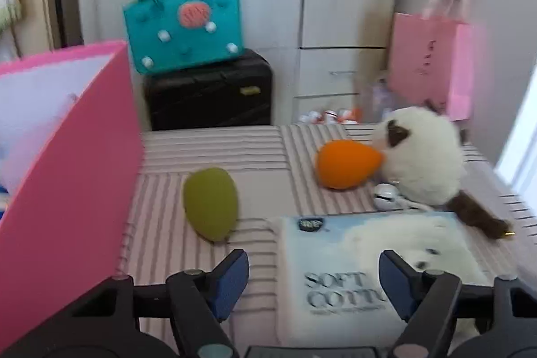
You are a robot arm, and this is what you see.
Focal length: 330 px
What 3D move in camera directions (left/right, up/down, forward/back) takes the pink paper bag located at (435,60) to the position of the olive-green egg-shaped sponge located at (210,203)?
385 millimetres left, 323 millimetres down, 579 millimetres back
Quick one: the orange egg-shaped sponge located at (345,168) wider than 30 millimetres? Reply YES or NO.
YES
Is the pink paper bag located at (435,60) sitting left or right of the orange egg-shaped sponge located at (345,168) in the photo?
Right
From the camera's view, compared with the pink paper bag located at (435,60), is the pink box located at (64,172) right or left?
Left
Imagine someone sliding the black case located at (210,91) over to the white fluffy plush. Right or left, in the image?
Right
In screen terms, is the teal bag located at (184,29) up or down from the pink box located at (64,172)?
Up
